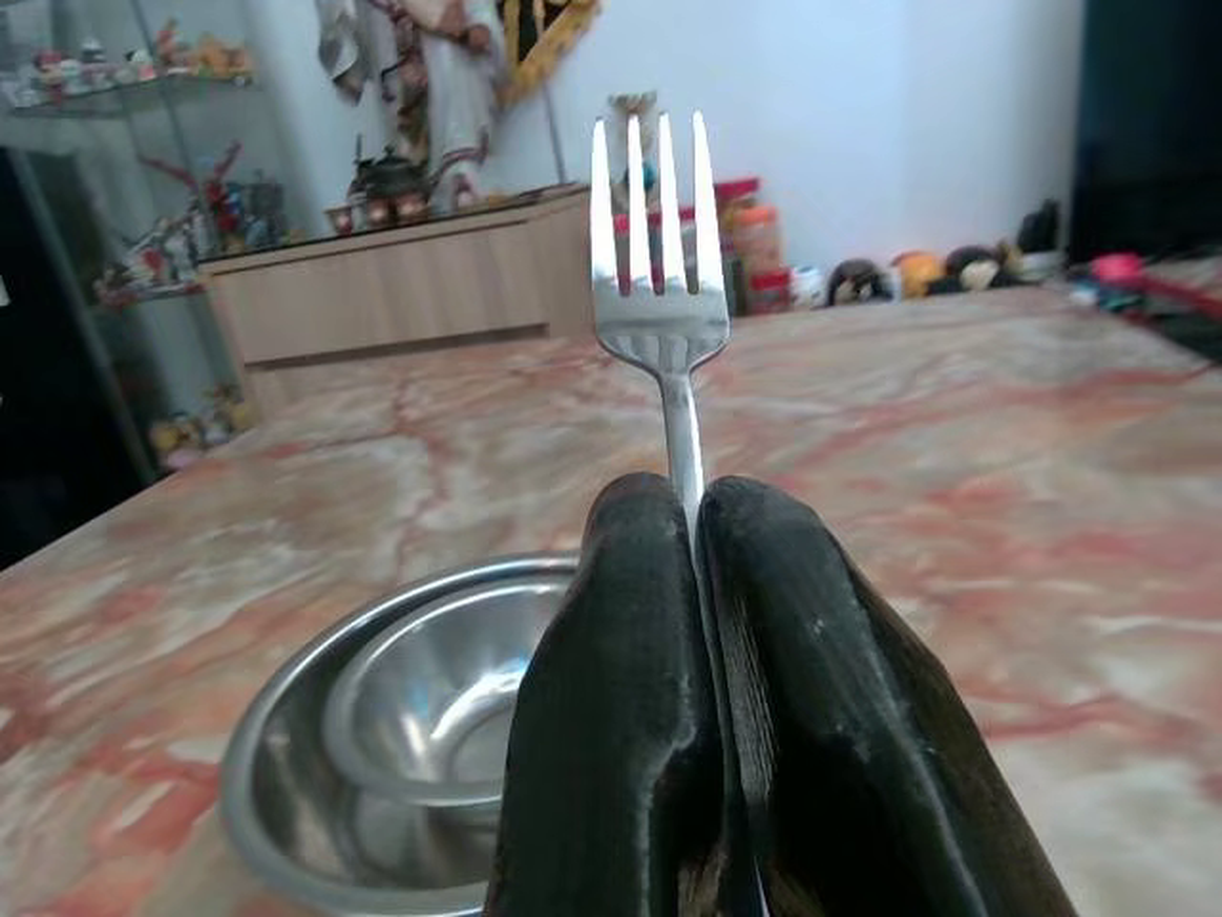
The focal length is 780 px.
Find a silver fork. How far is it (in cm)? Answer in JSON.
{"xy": [663, 333], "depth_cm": 12.5}
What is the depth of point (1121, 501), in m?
0.376
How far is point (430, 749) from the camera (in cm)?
25.8
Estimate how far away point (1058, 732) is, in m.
0.247
